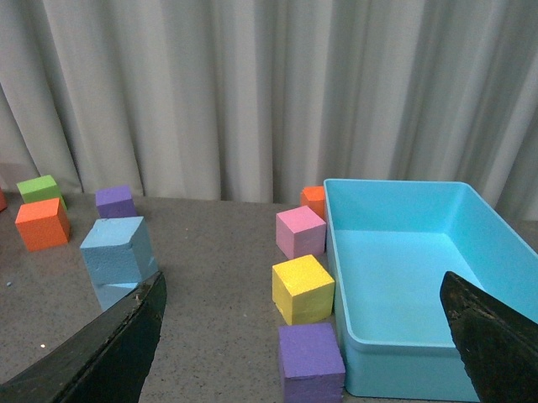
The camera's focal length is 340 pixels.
- the purple cube @ 313,369 vertical displacement from gripper boresight, wrist camera: 21.8 centimetres down.
- axial distance tip to the purple cube @ 313,369: 11.6 centimetres.
- the purple cube @ 313,369 left or right of hand: Right.
